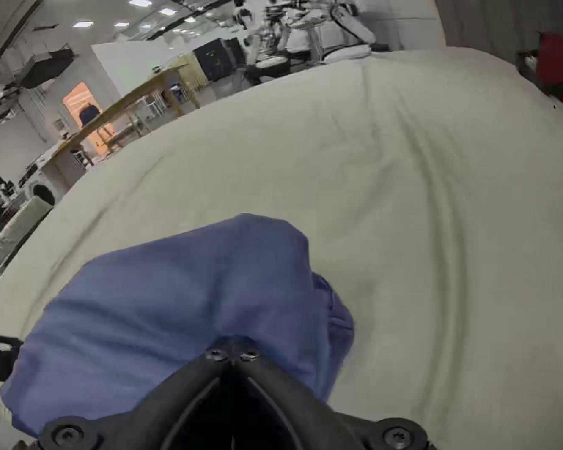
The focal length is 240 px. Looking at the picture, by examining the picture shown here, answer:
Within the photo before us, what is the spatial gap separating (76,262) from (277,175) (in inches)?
13.63

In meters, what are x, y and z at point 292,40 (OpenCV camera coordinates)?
(0.390, -3.491, 3.735)

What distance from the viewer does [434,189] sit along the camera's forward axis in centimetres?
18.8

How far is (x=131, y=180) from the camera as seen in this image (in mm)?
483

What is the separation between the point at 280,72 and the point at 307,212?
144.55 inches

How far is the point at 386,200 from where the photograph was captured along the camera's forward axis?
0.645 ft

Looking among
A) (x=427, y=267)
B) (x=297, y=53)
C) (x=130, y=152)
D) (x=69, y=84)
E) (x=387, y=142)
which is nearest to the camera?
(x=427, y=267)

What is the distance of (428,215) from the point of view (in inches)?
6.74

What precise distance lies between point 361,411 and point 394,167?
211 millimetres

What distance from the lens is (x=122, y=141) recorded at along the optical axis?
2.803m

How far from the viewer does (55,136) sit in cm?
468.3

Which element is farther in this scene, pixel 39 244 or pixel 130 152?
pixel 130 152

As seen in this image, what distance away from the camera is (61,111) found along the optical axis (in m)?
4.767

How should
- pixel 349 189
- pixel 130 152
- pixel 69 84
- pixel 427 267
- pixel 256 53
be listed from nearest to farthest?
pixel 427 267, pixel 349 189, pixel 130 152, pixel 256 53, pixel 69 84

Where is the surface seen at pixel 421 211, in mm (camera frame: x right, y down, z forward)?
(114, -11, 176)

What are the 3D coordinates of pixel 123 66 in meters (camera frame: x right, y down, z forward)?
(-4.415, -4.929, 5.096)

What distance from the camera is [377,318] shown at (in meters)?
0.128

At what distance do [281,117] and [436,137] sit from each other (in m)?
0.283

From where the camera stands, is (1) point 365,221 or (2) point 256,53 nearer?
(1) point 365,221

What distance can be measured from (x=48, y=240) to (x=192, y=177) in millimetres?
532

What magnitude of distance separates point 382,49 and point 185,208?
7.995 feet

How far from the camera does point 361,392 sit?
10.0 centimetres

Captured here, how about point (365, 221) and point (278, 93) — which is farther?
point (278, 93)
